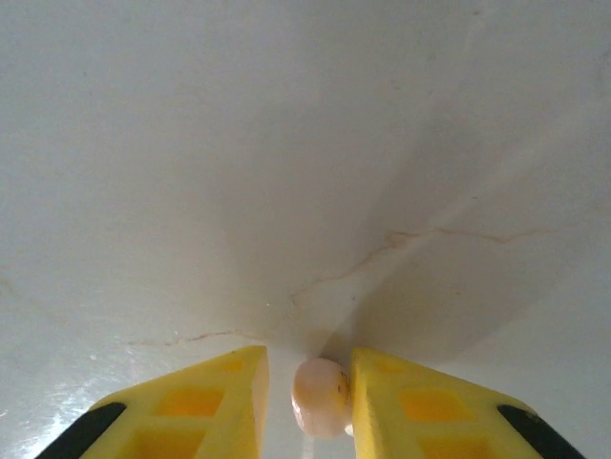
For this image, determine the depth of the tiny peach-pink earbud at [320, 397]. In cm, please. Just the number. 9.1
What depth would a depth sensor at the camera report for the point at [152, 184]? In cm, please. Just the number. 8.1
Depth of the point at [267, 140] from the viewer? In cm, please. Just the number. 7.2
Could you estimate how far the point at [458, 172] is from the camera? In cm, please. Just the number. 6.9
What is the distance between the camera and the point at [409, 66]? In cm, please. Just the number. 6.2
From where this photo was taken, how far away is the point at [153, 392]? In cm, please. Just the number. 6.7
